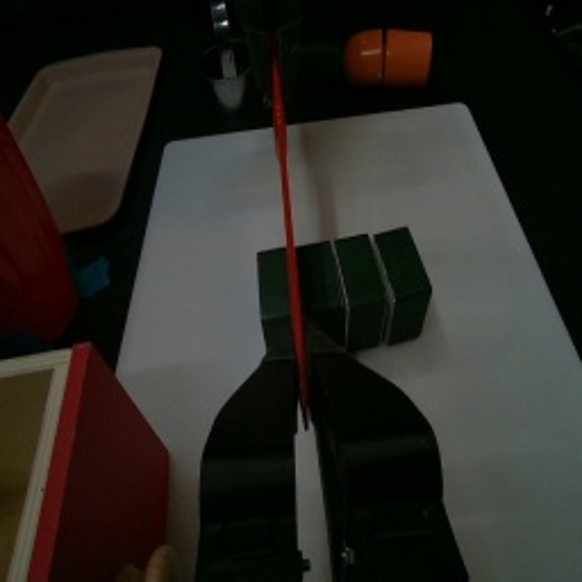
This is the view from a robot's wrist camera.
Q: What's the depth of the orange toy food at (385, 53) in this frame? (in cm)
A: 29.7 cm
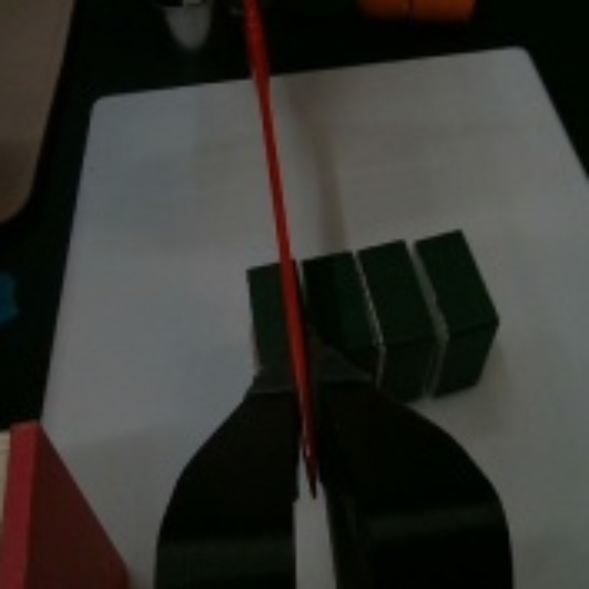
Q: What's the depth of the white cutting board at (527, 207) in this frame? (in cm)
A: 25.6 cm
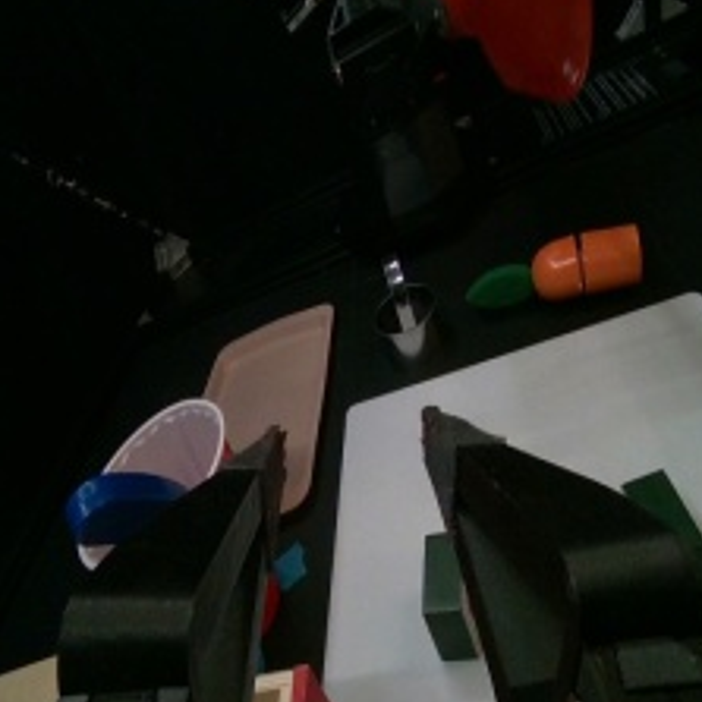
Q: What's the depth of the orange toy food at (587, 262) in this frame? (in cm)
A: 36.0 cm
